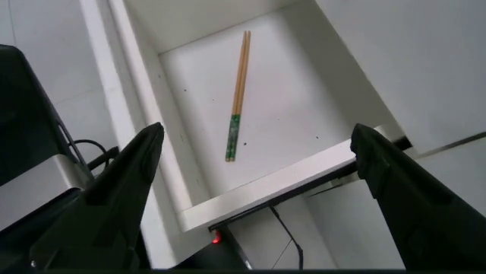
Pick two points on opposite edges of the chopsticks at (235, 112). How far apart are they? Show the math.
Real size: about 22.1 cm
Edges: (229, 161), (247, 30)
Size in the image = sqrt((247 - 229)^2 + (161 - 30)^2) = 132 px
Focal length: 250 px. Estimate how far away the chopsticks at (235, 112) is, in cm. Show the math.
Depth = focal length * real size / size in the image = 250 * 22.1 / 132 = 41.9 cm
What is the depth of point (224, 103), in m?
0.398
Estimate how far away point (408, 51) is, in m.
0.158
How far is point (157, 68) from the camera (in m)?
0.358
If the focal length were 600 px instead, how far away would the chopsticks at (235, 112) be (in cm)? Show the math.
Depth = focal length * real size / size in the image = 600 * 22.1 / 132 = 100.5 cm
